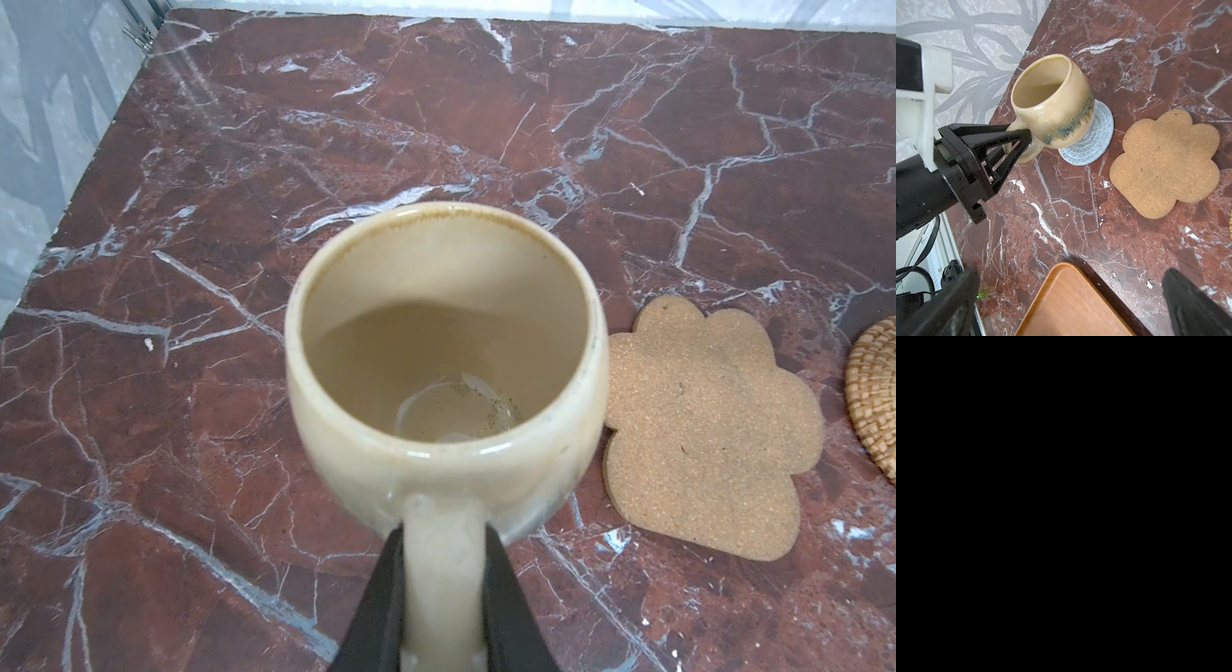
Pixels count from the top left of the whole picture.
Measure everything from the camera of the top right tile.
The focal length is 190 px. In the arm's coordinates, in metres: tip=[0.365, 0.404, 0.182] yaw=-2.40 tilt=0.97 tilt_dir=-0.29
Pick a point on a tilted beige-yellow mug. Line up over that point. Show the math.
Tilted beige-yellow mug: pixel (1052, 103)
Where the gripper would land: (1152, 251)
Gap right in the image ≈ -0.049 m
Gap up in the image ≈ 0.140 m
Image right, in the arm's axes = (cos(yaw), sin(yaw)) = (cos(-2.40), sin(-2.40)) = (-0.737, -0.675)
Image up, in the arm's axes = (-sin(yaw), cos(yaw)) = (0.675, -0.737)
Move = gap right * image right + gap up * image up = -0.049 * (-0.737, -0.675) + 0.140 * (0.675, -0.737) = (0.131, -0.070) m
Target = tip + move = (0.365, 0.404) + (0.131, -0.070) = (0.496, 0.334) m
Length of the move = sqrt(0.131^2 + (-0.070)^2) = 0.149 m
Lined up to begin with (within 0.02 m)? 0.149 >= 0.02, so no
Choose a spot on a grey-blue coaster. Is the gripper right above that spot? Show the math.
Grey-blue coaster: pixel (1100, 133)
Where the gripper would land: (1152, 251)
Gap right in the image ≈ -0.051 m
Gap up in the image ≈ 0.154 m
Image right, in the arm's axes = (cos(yaw), sin(yaw)) = (cos(-2.40), sin(-2.40)) = (-0.737, -0.675)
Image up, in the arm's axes = (-sin(yaw), cos(yaw)) = (0.675, -0.737)
Move = gap right * image right + gap up * image up = -0.051 * (-0.737, -0.675) + 0.154 * (0.675, -0.737) = (0.142, -0.079) m
Target = tip + move = (0.365, 0.404) + (0.142, -0.079) = (0.507, 0.325) m
Length of the move = sqrt(0.142^2 + (-0.079)^2) = 0.162 m
Lined up (within 0.02 m)? 0.162 >= 0.02, so no
